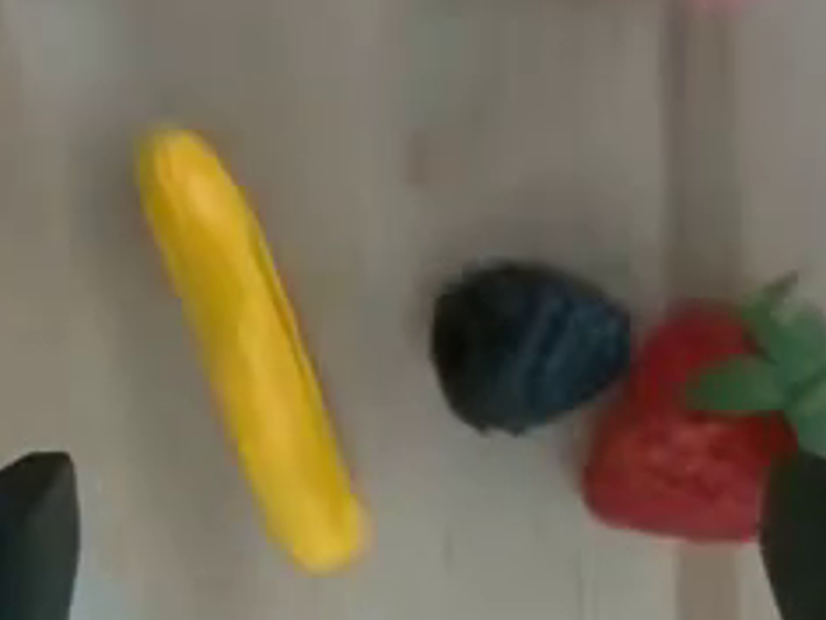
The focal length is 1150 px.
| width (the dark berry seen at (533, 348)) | 2.8cm. |
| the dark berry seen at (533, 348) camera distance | 15.9cm. |
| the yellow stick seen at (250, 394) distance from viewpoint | 16.6cm. |
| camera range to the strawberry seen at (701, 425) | 16.2cm. |
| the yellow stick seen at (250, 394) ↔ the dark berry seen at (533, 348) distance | 4.1cm. |
